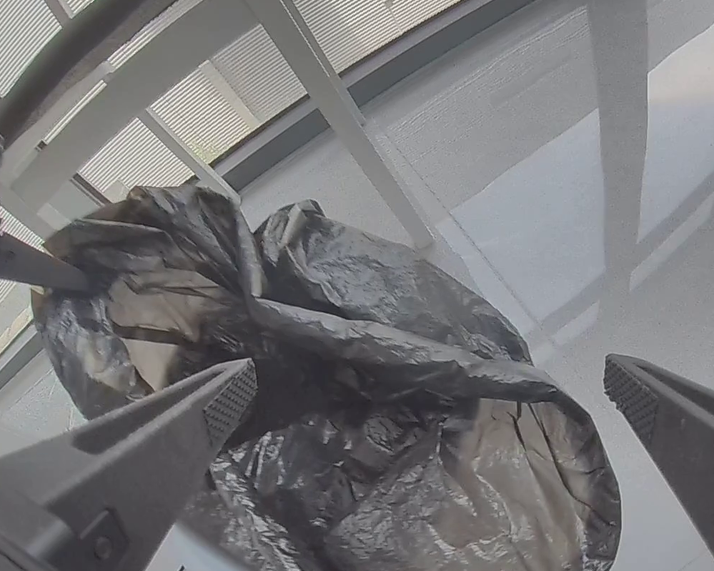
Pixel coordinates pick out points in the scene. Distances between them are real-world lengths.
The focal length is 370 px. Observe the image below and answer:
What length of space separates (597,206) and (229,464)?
18.03 inches

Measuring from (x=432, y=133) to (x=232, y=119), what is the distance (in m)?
0.464

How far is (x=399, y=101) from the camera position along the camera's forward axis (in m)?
0.712

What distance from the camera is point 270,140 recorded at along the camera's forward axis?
2.506ft

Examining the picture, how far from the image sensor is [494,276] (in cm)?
44.0

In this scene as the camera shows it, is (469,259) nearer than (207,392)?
No

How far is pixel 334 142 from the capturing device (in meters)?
0.748

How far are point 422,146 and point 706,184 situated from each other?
17.84 inches

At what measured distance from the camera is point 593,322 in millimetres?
353

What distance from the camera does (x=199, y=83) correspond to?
0.694 m

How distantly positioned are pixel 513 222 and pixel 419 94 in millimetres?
400

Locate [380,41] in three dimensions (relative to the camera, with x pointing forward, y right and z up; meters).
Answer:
(0.737, 0.039, 0.561)

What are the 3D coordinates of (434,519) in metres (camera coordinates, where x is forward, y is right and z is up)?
(0.132, 0.025, -0.089)

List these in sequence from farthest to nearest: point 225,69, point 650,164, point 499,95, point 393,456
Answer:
point 225,69, point 499,95, point 650,164, point 393,456

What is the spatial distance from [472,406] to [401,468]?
0.040 metres

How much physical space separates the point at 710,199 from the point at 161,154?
1.029 m

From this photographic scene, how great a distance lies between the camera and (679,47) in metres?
0.394

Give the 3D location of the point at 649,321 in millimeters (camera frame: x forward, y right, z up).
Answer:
(317, 295, -55)

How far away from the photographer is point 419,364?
0.472ft

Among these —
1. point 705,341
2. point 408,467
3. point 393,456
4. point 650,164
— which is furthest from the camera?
point 650,164

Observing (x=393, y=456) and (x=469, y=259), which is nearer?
(x=393, y=456)

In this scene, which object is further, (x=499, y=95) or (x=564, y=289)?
(x=499, y=95)

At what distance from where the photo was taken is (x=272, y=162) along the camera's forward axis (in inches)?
31.53
